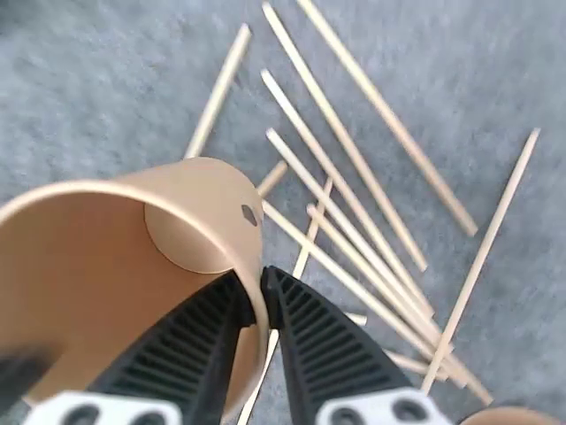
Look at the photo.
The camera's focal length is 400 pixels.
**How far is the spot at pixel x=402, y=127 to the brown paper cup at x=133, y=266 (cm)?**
Best guess: 19.0 cm.

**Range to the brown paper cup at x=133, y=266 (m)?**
It's roughly 0.177 m from the lens.

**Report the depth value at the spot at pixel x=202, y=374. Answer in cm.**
Somewhere near 8.7 cm.

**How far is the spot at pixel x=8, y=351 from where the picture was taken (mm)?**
It's 109 mm away.

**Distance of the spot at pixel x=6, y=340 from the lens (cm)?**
It's about 11.1 cm away.

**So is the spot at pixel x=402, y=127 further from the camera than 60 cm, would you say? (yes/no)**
no

